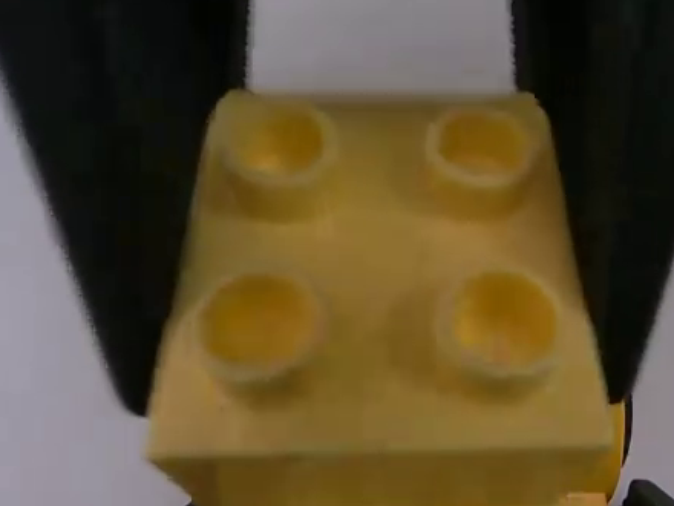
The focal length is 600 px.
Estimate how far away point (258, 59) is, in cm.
17.6
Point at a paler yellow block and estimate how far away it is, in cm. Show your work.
Location: (379, 347)
Opposite edges: (175, 304), (582, 304)
Span in the image = 582 − 175 = 407 px
Actual span ≈ 3.4 cm
Depth = focal length × actual span ÷ span in the image = 600 × 3.4 ÷ 407 = 5.0 cm
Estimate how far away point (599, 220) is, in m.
0.049
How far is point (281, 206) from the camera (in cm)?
5.3
